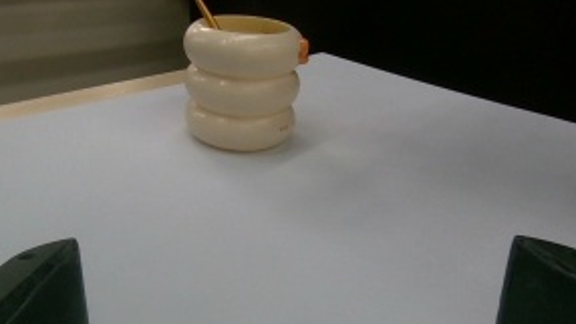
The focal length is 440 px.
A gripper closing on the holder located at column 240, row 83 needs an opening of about 9.6 centimeters.
